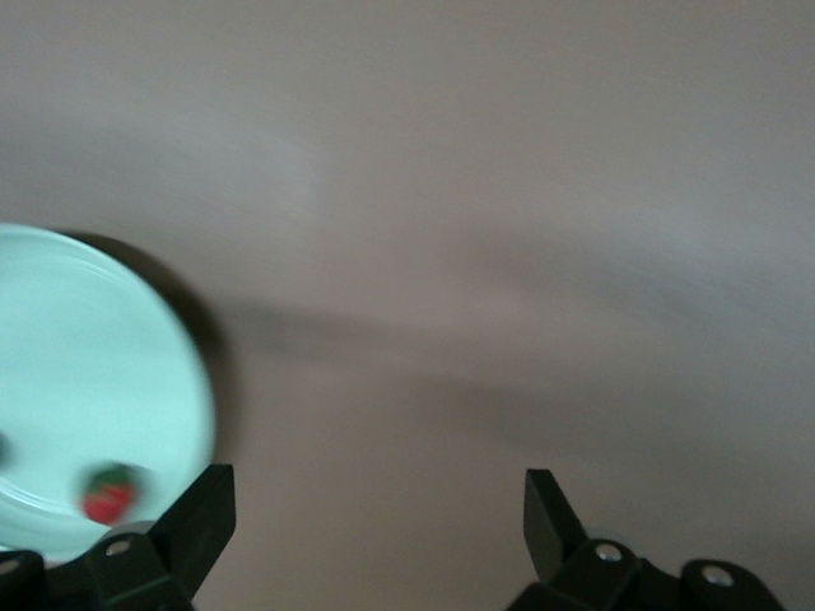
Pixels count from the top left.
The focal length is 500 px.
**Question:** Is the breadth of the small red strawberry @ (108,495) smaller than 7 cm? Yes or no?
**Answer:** Yes.

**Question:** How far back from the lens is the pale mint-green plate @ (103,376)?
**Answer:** 29.3 cm.

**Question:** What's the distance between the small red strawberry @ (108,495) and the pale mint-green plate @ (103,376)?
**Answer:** 7.1 cm.

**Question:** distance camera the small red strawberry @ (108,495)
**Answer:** 28.9 cm.

